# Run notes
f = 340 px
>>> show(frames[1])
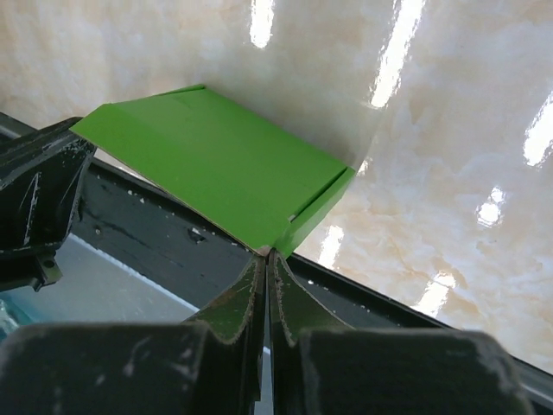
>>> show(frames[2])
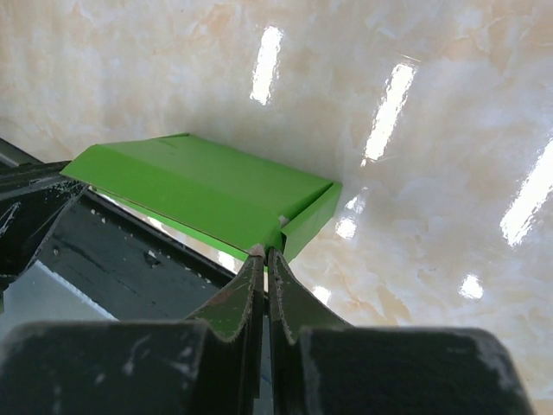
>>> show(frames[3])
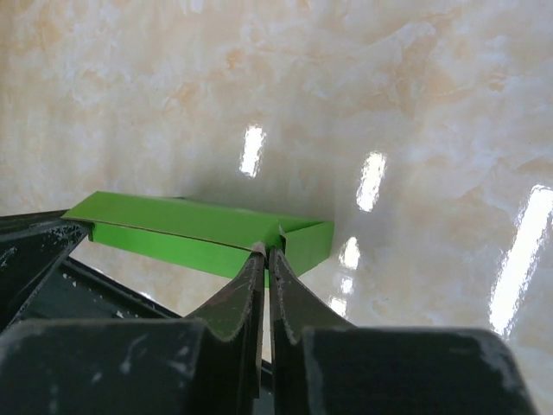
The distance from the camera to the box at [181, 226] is 16.2cm.
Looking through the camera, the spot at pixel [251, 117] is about 24.0cm away.
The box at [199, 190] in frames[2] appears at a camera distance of 16.3cm.
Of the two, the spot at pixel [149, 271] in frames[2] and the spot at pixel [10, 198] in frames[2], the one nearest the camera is the spot at pixel [10, 198] in frames[2].
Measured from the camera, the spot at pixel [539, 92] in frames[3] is 16.9cm away.
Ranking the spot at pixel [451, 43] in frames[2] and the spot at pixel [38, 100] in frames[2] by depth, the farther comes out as the spot at pixel [38, 100] in frames[2].
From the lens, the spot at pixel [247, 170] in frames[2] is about 20.1cm away.
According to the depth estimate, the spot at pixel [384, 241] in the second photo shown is 21.2cm from the camera.
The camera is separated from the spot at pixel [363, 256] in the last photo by 21.4cm.
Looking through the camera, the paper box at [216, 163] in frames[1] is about 17.5cm away.
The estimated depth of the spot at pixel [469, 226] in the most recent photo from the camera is 18.8cm.
